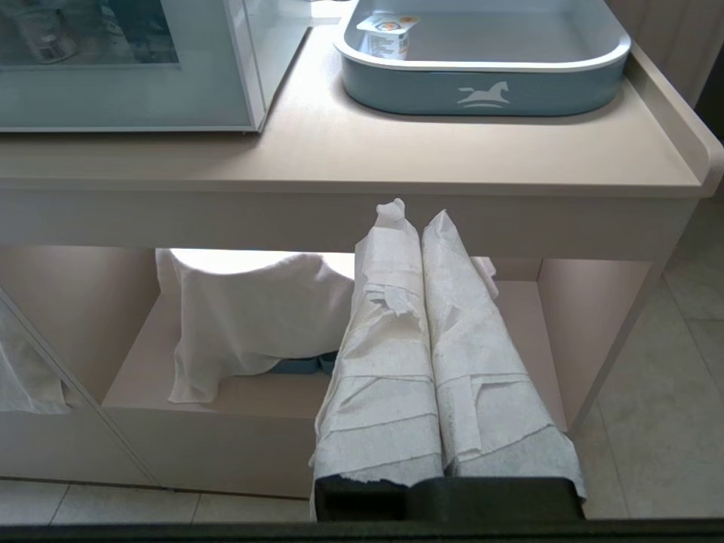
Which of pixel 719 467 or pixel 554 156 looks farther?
pixel 719 467

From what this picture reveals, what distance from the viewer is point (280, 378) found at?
0.879 m

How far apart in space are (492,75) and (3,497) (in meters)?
1.387

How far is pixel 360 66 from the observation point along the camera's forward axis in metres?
0.544

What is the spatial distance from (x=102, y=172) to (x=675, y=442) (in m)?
1.355

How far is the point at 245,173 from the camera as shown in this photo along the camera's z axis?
0.486 meters

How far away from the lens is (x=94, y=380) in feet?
2.804

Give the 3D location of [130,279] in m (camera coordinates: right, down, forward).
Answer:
(-0.440, 0.015, 0.942)

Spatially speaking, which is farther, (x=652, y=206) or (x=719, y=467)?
(x=719, y=467)

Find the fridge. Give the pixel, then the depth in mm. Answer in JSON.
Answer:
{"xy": [79, 97], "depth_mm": 508}

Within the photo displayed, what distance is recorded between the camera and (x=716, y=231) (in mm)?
1634

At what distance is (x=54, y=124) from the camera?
1.742 feet

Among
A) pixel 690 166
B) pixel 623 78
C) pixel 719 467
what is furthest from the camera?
pixel 719 467

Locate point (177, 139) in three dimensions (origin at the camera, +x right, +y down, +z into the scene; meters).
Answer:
(-0.200, -0.144, 0.535)

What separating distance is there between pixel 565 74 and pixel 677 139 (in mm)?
130

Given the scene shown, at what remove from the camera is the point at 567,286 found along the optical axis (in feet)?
2.667

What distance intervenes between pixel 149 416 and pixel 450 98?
2.429 feet

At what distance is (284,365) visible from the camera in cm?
87.4
